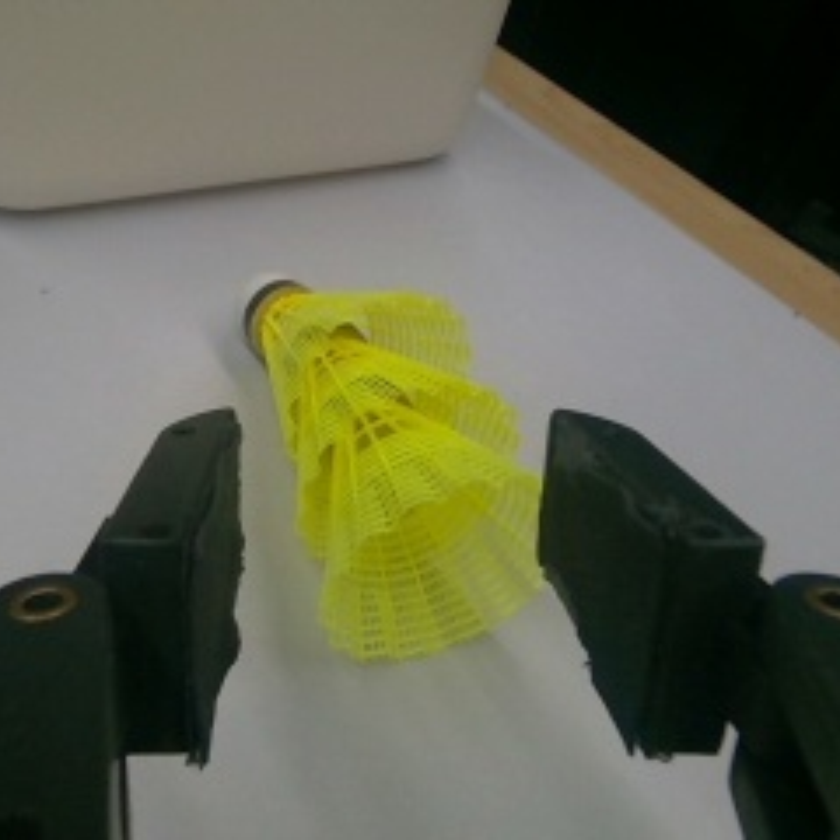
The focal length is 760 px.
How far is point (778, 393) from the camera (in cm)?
29.8
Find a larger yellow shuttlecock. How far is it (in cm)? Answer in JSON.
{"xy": [418, 498], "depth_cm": 17.5}
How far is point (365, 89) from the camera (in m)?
0.319
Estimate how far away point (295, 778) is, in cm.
17.3
